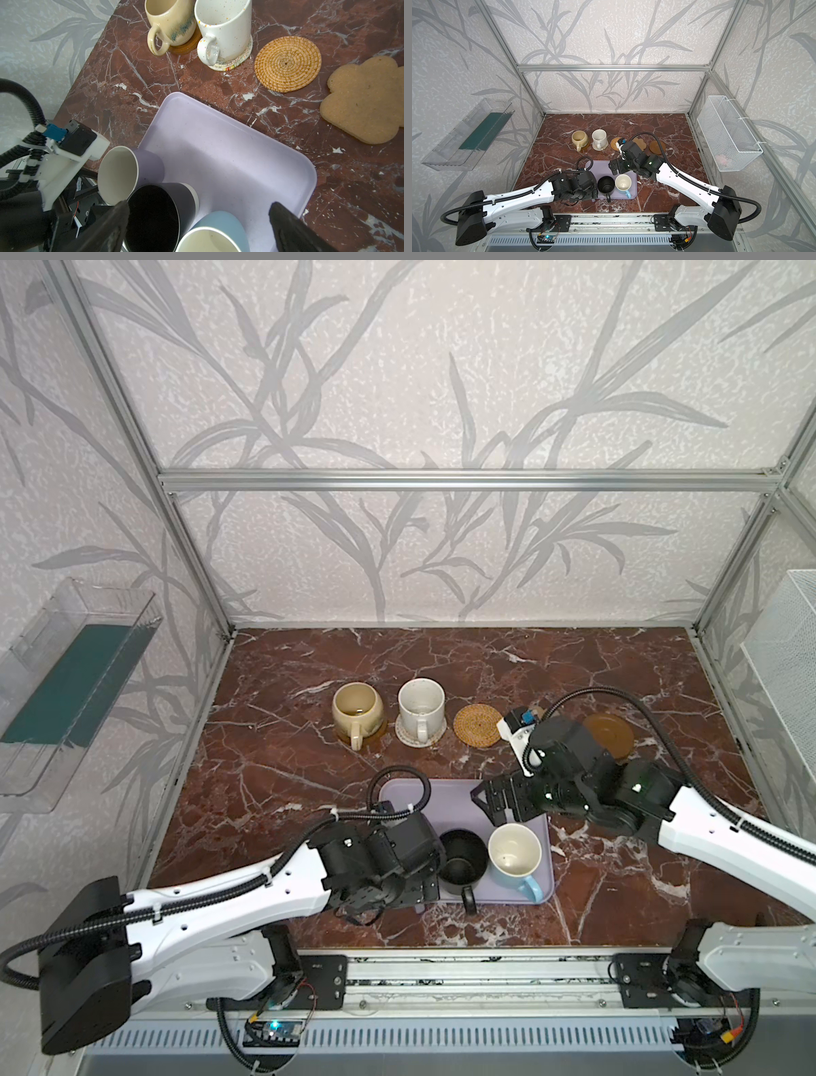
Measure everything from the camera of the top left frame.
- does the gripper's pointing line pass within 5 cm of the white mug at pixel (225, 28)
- nope
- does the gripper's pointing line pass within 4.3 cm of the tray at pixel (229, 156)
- nope
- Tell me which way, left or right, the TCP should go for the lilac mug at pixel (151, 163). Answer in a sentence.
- To grasp the lilac mug at pixel (151, 163), the jaws have to slide left.
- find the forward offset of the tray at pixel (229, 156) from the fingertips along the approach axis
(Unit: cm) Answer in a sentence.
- Projected onto the approach axis, the distance from the fingertips to the tray at pixel (229, 156) comes to 15.0 cm.
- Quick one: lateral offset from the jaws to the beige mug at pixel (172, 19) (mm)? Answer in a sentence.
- In the left-right direction, the beige mug at pixel (172, 19) is displaced from the claw by 42 mm left.
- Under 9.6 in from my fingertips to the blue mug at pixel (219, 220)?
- yep
